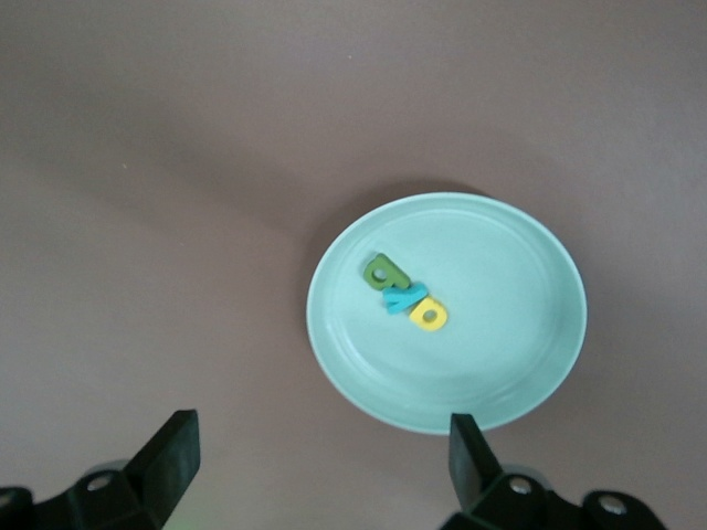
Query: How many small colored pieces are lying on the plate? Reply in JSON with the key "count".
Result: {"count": 3}
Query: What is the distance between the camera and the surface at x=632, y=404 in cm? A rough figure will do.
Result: Approx. 34cm
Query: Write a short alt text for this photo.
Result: A pale turquoise plate with green, blue and yellow letter-like pieces on it, seen from above with black gripper fingers at the bottom edge.
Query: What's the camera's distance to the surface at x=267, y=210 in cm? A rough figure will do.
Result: Approx. 32cm
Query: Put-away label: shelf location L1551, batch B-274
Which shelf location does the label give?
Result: Shelf location L1551
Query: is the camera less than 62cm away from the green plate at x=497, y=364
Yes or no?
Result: Yes
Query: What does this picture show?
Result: It shows a light blue-green plate on a plain grayish-brown surface, holding a few small colorful pieces, with two dark gripper fingers in front.
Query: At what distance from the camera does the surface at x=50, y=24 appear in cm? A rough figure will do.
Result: Approx. 29cm
